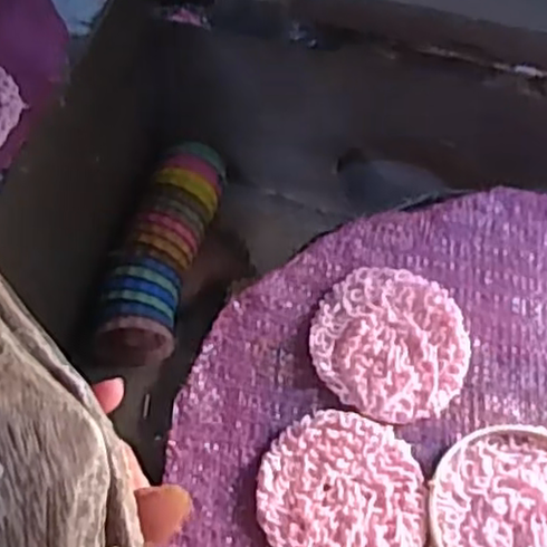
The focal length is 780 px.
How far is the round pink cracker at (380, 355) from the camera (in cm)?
40.6
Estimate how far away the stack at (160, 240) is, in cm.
64.9
